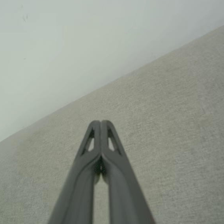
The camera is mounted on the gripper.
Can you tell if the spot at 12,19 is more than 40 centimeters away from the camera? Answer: Yes
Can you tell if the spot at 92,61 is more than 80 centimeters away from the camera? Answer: No
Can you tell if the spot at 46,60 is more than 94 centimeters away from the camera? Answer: No
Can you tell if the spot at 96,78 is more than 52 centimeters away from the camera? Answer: Yes
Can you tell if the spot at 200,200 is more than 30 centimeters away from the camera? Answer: No
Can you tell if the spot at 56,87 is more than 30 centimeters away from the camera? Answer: Yes
